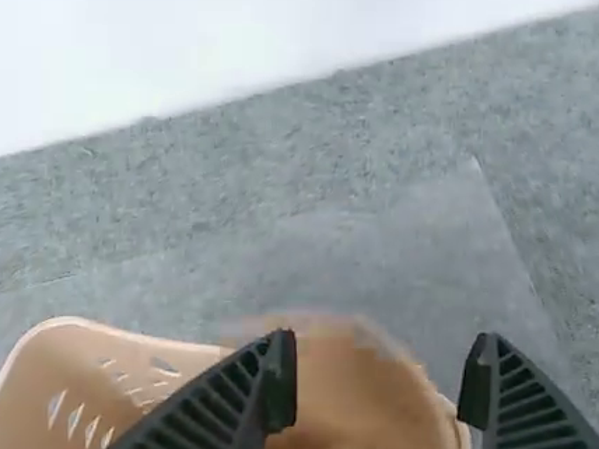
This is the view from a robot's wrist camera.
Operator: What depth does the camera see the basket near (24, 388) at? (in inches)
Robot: About 8.5 inches.
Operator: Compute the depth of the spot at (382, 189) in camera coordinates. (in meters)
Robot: About 0.426 meters.
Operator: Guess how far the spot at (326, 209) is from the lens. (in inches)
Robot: About 16.6 inches.
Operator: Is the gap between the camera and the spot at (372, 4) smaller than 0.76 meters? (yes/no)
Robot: Yes.
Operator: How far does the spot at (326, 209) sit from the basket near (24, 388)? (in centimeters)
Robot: About 24.3 centimeters.
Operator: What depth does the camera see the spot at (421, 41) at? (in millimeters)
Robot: About 465 millimeters.
